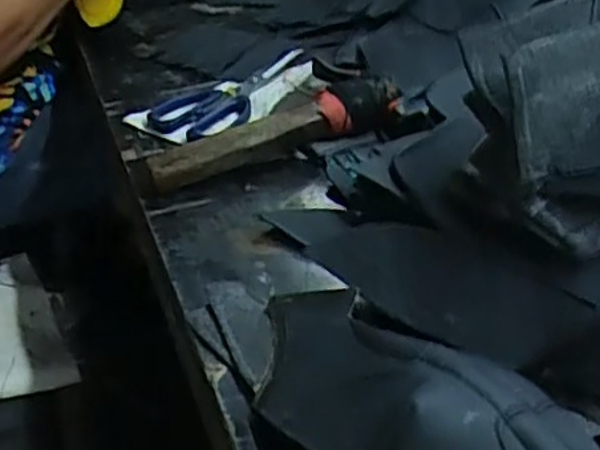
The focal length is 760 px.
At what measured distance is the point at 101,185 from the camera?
0.94 meters

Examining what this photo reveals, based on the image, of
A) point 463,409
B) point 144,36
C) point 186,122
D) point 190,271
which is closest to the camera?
point 463,409

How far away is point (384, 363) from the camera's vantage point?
0.39 meters

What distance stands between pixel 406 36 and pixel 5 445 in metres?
0.52

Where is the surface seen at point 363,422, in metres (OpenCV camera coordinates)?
(0.030, 0.094, 0.360)

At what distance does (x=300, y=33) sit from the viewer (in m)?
0.77

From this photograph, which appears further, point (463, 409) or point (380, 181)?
point (380, 181)

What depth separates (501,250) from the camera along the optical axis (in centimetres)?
43.9

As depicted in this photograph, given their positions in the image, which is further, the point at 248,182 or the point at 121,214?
the point at 121,214

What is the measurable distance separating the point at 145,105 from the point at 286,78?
0.454 feet

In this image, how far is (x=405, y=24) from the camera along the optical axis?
654 millimetres

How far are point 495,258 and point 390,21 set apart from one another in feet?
0.99

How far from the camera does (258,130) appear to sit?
606 mm

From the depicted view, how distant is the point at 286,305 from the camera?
1.571 ft

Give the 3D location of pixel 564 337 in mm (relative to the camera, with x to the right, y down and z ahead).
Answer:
(143, 61, 414)

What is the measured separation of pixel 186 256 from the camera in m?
0.55

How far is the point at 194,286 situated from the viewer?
517 mm

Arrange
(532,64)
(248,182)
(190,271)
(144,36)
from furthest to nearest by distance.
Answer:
(144,36) → (248,182) → (190,271) → (532,64)

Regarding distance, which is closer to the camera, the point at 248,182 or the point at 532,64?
the point at 532,64

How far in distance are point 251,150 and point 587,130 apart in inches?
10.98

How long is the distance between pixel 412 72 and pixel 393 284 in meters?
0.25

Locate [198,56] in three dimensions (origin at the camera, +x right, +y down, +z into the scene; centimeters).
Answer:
(-10.4, -17.2, 77.3)

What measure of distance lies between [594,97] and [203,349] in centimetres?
26.5
